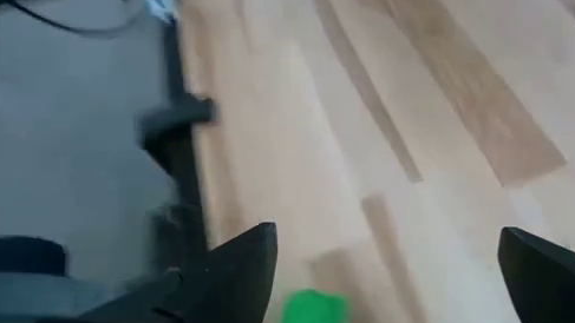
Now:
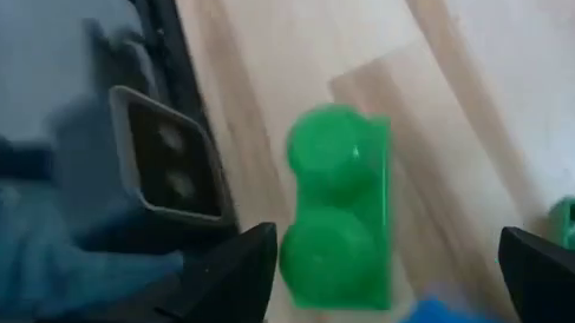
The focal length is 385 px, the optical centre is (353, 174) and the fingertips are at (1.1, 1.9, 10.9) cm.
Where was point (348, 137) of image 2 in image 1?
[321, 313]
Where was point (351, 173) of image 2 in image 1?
out of view
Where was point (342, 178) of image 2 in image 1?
out of view
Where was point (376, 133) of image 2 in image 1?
[338, 311]
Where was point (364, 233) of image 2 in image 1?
out of view
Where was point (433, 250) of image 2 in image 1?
out of view
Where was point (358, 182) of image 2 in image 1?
out of view
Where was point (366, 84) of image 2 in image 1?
[332, 267]
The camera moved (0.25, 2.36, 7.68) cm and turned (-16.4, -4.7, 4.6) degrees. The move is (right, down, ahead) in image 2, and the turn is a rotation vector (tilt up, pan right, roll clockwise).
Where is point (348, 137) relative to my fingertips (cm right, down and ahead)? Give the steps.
Same point in image 1: (321, 313)
Lens distortion: small
Corrected for the turn = (321, 313) rotated by (16.4, 4.7, -4.6) degrees = (360, 198)
Shift in y = 198 - 137 = 61 px
Pixels from centre = 198 - 174 = 24 px
Depth = (focal length * move down - pixels from centre * move ahead) / shift = (385 * 2.36 - 24 * 7.68) / 61 = (908.6 - 184.32) / 61 = 724.28 / 61 = 11.9 cm
Right of the camera = (x - centre x) * depth / focal length = (348 - 353) * 11.9 / 385 = -0.2 cm
Down from the camera = (y - centre y) * depth / focal length = (137 - 174) * 11.9 / 385 = -1.1 cm
Offset = (right, down, depth) - fingertips = (-0.2, -1.1, 11.9) - (1.1, 1.9, 10.9) = (-1.3, -3.0, 1.0) cm
If I closed now, would that point be between the fingertips? no
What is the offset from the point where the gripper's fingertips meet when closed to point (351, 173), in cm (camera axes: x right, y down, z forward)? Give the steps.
Same point in image 1: out of view, so can't triangulate
Estimated depth ~ 11.4 cm
Right of the camera = (x - centre x) * depth / focal length = (351 - 353) * 11.4 / 385 = -0.1 cm
Down from the camera = (y - centre y) * depth / focal length = (173 - 174) * 11.4 / 385 = 0.0 cm
Offset = (right, down, depth) - fingertips = (-0.1, 0.0, 11.4) - (1.1, 1.9, 10.9) = (-1.2, -1.9, 0.5) cm
If I closed now, would that point be between the fingertips? maybe
